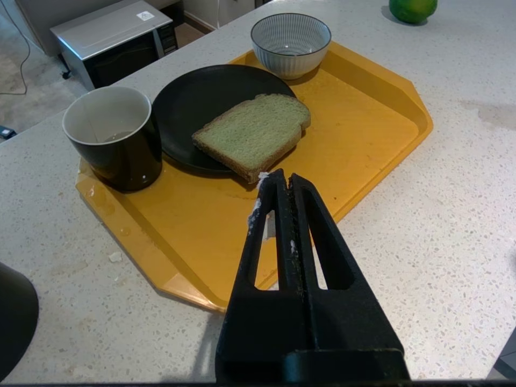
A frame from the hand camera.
what length is the black mug seen at [109, 121]
12.1 cm.
depth from camera for the green bread seen at [250, 136]
43.1 cm.
What gripper opening do I need for the black mug seen at [109, 121]?
8.4 cm.
